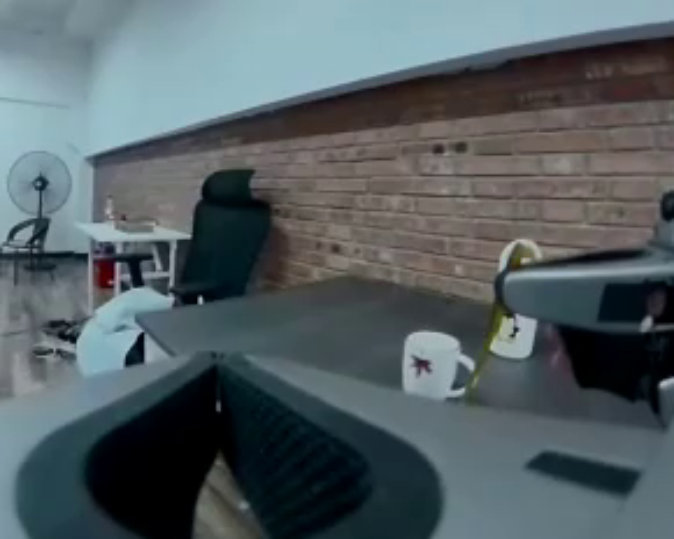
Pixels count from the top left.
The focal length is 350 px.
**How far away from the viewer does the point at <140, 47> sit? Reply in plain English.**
The camera depth at the point at <140, 47> is 2.12 metres.

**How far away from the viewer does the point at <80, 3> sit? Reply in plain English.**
The camera depth at the point at <80, 3> is 2.30 metres.

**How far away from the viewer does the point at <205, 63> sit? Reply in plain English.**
The camera depth at the point at <205, 63> is 1.56 metres.

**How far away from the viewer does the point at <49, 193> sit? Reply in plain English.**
The camera depth at the point at <49, 193> is 2.97 metres.

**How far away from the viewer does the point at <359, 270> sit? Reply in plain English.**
The camera depth at the point at <359, 270> is 1.30 metres.

